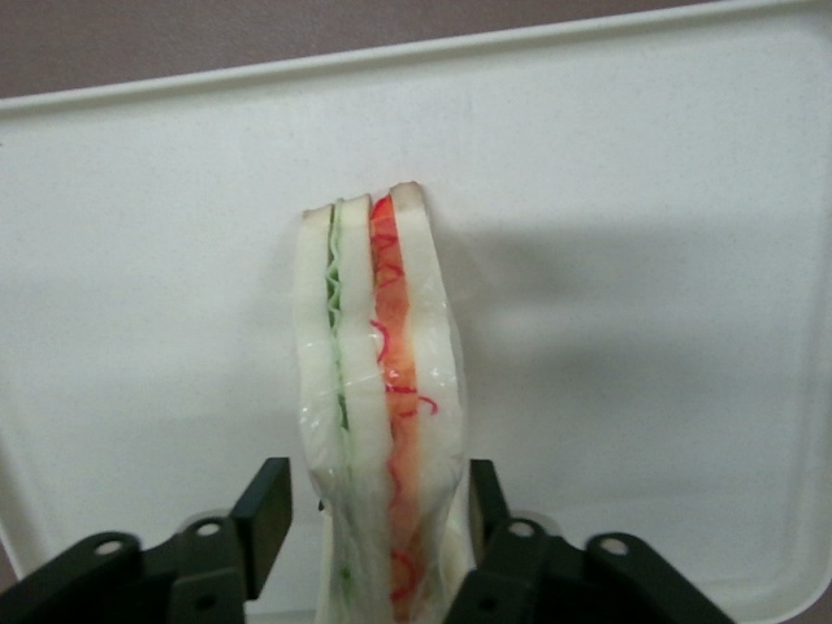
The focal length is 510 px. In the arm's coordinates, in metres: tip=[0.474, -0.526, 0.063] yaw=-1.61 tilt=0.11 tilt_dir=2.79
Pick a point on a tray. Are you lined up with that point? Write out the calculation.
Tray: pixel (625, 172)
Going straight down, the gripper lands at: (382, 480)
Error right in the picture ≈ 0.089 m
Error up in the picture ≈ 0.096 m
Picture right, in the arm's axes = (cos(yaw), sin(yaw)) = (cos(-1.61), sin(-1.61)) = (-0.039, -0.999)
Picture up, in the arm's axes = (-sin(yaw), cos(yaw)) = (0.999, -0.039)
Move = error right · picture right + error up · picture up = 0.089 · (-0.039, -0.999) + 0.096 · (0.999, -0.039) = (0.092, -0.093) m
New position = tip + move = (0.474, -0.526) + (0.092, -0.093) = (0.566, -0.619) m
Length of the move = √(0.092² + (-0.093)²) = 0.131 m
Lined up (within 0.02 m)? 0.131 ≥ 0.02, so no
